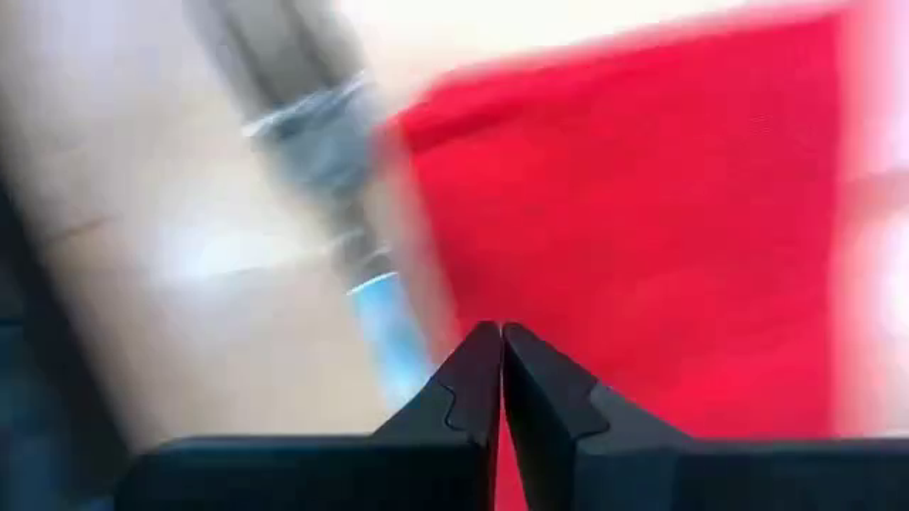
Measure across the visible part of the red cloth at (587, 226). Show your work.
Physical size ≈ 12.3 cm
Edges: (432, 226), (831, 226)
Size in pixels = 831 − 432 = 399 px
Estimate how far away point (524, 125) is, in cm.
12.4
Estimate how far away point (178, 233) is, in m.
0.13
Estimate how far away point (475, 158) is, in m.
0.13
